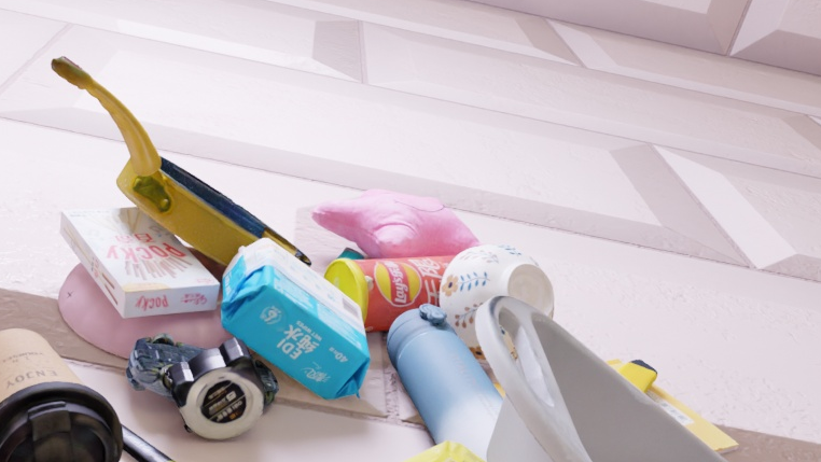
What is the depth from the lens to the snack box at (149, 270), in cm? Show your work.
Edge pixels: (61, 213), (217, 307)
True size across the view ≈ 15.5 cm
Apparent size = √((217 - 61)² + (307 - 213)²) = 182 px
Focal length ≈ 990 px
Depth = focal length × true size / apparent size = 990 × 15.5 / 182 = 84.3 cm
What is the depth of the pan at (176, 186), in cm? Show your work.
Edge pixels: (59, 58), (309, 265)
True size across the view ≈ 27.8 cm
Apparent size = √((309 - 59)² + (265 - 58)²) = 325 px
Depth = focal length × true size / apparent size = 990 × 27.8 / 325 = 84.7 cm
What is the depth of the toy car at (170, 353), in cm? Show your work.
Edge pixels: (129, 356), (277, 391)
True size across the view ≈ 11.9 cm
Apparent size = √((277 - 129)² + (391 - 356)²) = 152 px
Depth = focal length × true size / apparent size = 990 × 11.9 / 152 = 77.5 cm
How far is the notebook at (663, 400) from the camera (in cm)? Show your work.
Edge pixels: (621, 360), (734, 450)
True size across the view ≈ 12.5 cm
Apparent size = √((734 - 621)² + (450 - 360)²) = 144 px
Depth = focal length × true size / apparent size = 990 × 12.5 / 144 = 85.9 cm
